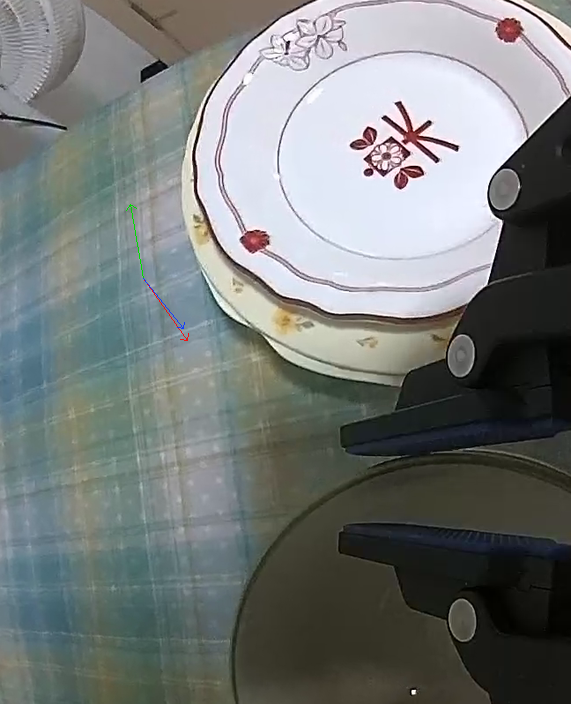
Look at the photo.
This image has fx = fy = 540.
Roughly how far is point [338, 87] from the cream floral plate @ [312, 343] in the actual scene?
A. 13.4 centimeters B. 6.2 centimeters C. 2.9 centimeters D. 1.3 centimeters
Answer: A
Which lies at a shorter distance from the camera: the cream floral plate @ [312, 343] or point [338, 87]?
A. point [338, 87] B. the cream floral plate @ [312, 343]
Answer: B
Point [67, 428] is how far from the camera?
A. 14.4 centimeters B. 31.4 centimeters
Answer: B
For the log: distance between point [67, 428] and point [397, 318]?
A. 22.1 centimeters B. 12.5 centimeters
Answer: A
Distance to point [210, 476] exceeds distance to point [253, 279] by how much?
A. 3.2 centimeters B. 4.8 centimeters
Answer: B
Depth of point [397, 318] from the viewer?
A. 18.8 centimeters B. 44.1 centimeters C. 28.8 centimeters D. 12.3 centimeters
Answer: A
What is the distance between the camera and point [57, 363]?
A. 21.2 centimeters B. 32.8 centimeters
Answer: B
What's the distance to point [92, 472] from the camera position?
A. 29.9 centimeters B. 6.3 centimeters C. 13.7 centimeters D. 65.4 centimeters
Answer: A
